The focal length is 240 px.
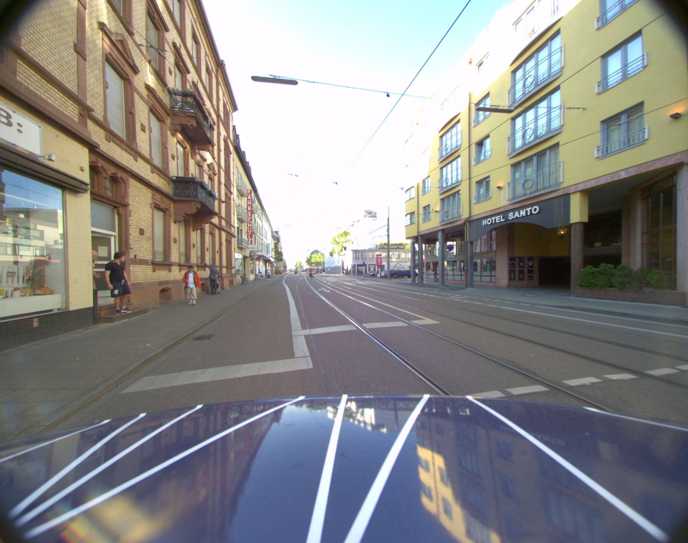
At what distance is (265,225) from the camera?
49.5 meters

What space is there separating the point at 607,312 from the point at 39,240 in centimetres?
1610

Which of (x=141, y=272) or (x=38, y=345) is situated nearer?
(x=38, y=345)

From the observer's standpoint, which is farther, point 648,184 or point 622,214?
point 622,214

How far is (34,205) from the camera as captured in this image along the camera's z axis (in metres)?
5.12

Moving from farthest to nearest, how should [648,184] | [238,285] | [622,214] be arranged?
[238,285] → [622,214] → [648,184]

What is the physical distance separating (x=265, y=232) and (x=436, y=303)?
148 ft

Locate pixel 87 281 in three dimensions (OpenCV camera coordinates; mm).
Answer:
(-6332, 176, 5926)

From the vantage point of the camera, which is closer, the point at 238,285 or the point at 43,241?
the point at 43,241

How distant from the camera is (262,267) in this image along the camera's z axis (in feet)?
148

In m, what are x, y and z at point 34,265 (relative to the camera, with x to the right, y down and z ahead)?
(-6.40, -0.17, 4.98)

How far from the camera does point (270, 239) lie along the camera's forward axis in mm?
63128

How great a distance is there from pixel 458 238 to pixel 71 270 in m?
29.2

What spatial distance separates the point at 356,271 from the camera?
60887mm

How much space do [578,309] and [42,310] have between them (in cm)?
1556

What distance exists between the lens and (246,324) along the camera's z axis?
7758 mm

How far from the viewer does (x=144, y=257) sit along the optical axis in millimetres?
8591

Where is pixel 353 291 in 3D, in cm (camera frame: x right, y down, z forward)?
(61, 129, 1791)

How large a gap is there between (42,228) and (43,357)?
2781 millimetres

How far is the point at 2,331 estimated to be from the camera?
4.20 m

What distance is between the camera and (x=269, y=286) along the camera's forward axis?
26.3 meters

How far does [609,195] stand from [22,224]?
21241 mm

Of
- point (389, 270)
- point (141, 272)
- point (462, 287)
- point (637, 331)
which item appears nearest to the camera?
point (637, 331)
